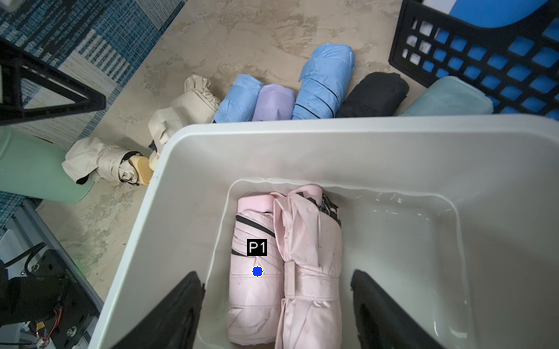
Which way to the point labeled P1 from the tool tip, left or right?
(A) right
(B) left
(B)

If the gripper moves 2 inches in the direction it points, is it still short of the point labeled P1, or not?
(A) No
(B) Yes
(B)

